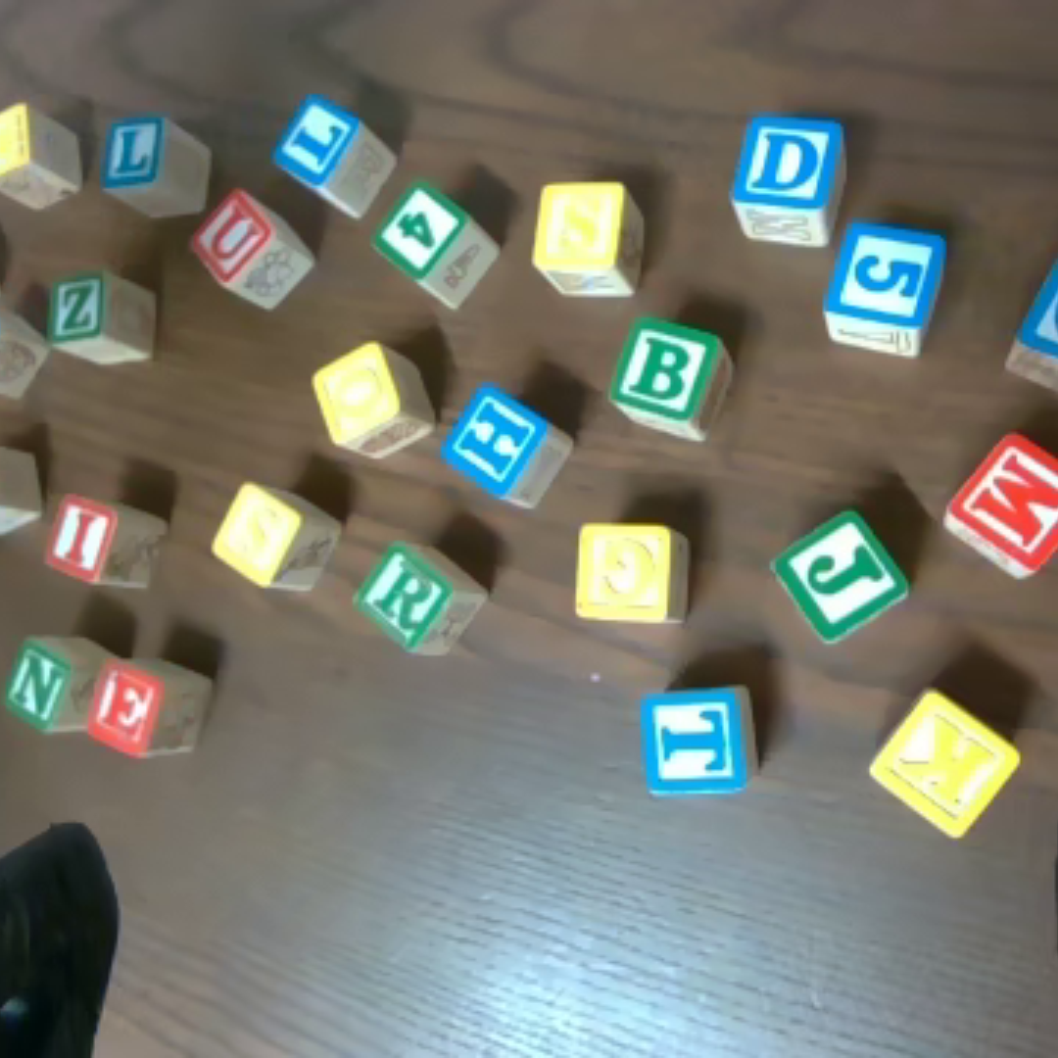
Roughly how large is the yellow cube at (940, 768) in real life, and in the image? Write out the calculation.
True size ≈ 3.0 cm
Opposite edges: (913, 805), (976, 721)
Apparent size = √((976 - 913)² + (805 - 721)²) = 105 px
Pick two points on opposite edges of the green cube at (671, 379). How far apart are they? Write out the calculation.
True size ≈ 3.4 cm
Opposite edges: (655, 429), (688, 328)
Apparent size = √((688 - 655)² + (429 - 328)²) = 106 px
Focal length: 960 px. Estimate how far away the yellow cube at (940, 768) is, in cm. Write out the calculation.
Depth = focal length × true size / apparent size = 960 × 3.0 / 105 = 27.4 cm
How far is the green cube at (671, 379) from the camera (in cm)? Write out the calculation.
Depth = focal length × true size / apparent size = 960 × 3.4 / 106 = 30.8 cm
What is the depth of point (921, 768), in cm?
26.9
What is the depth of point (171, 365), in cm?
41.5
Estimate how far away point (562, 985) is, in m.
0.324
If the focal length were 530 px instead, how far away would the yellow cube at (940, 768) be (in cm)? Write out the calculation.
Depth = focal length × true size / apparent size = 530 × 3.0 / 105 = 15.1 cm
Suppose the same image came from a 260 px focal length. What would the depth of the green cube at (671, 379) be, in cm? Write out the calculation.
Depth = focal length × true size / apparent size = 260 × 3.4 / 106 = 8.3 cm
